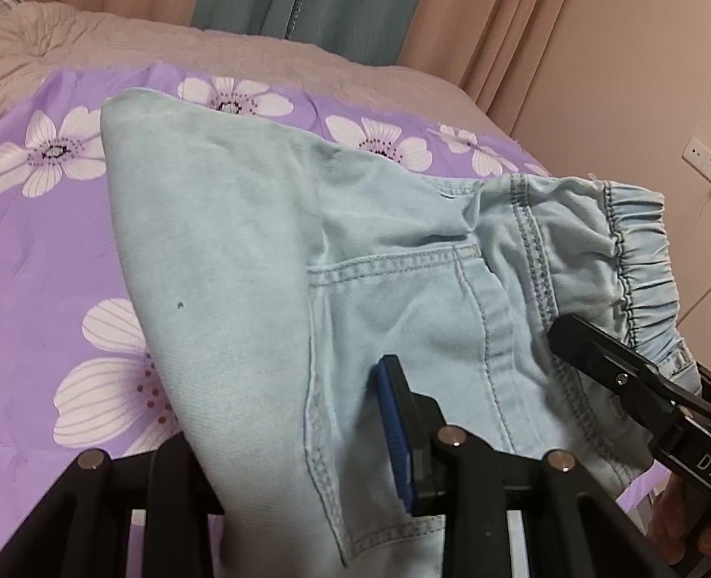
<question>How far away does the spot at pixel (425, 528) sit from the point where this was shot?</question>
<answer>4.0 inches</answer>
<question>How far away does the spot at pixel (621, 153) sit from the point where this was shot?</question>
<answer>40.3 inches</answer>
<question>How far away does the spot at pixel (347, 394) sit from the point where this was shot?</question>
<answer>4.6 inches</answer>
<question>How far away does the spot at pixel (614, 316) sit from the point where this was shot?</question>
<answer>5.3 inches</answer>
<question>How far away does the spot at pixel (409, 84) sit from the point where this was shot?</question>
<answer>42.0 inches</answer>
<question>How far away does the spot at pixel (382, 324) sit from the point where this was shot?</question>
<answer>5.3 inches</answer>
